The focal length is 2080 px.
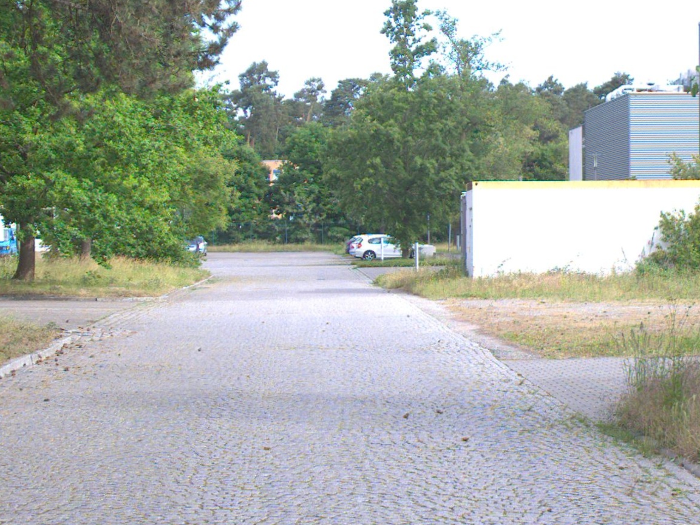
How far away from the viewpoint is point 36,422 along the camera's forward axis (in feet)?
57.5

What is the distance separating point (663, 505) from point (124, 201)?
3960 centimetres

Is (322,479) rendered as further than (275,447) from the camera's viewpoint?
No

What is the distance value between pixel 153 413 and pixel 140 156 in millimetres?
39465

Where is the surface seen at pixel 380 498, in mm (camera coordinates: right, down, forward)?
(177, 1367, 12121)

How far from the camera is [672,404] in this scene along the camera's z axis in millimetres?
16614

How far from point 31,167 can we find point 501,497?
139 ft

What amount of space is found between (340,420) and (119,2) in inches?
640

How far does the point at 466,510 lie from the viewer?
11738 millimetres

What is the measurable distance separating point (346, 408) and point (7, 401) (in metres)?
3.60

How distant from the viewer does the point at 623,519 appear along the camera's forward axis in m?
11.5

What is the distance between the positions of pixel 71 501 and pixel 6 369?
11.1 meters

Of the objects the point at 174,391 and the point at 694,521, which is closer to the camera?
the point at 694,521

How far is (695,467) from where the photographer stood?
14593 mm

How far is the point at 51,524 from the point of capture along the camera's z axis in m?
11.2

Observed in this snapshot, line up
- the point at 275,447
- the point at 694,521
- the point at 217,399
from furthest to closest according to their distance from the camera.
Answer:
the point at 217,399
the point at 275,447
the point at 694,521

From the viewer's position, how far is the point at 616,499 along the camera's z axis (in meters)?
12.5

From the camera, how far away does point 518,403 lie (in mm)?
18658

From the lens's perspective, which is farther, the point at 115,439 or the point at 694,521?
the point at 115,439

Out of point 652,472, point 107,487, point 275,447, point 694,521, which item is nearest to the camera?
point 694,521

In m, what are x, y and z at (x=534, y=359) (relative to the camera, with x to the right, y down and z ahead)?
(2.25, 1.18, 25.31)

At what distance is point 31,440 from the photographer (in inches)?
627

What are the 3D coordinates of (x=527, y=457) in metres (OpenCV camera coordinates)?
(1.26, 1.37, 14.68)
